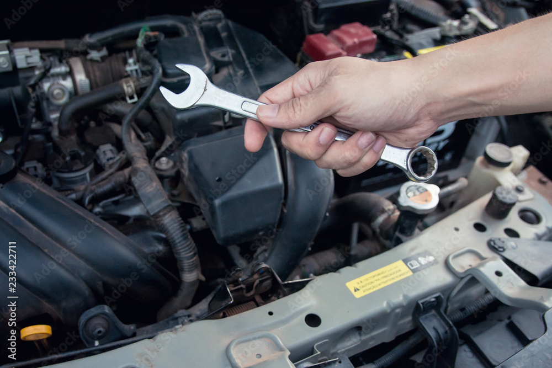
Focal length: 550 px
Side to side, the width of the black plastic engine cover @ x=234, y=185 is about 0.119 m.
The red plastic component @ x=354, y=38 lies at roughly 0.744 m from the camera.
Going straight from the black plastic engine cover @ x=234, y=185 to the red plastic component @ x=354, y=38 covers 0.304 m.
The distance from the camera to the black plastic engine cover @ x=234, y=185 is 0.569 m.
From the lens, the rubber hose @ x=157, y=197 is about 0.570 m away.
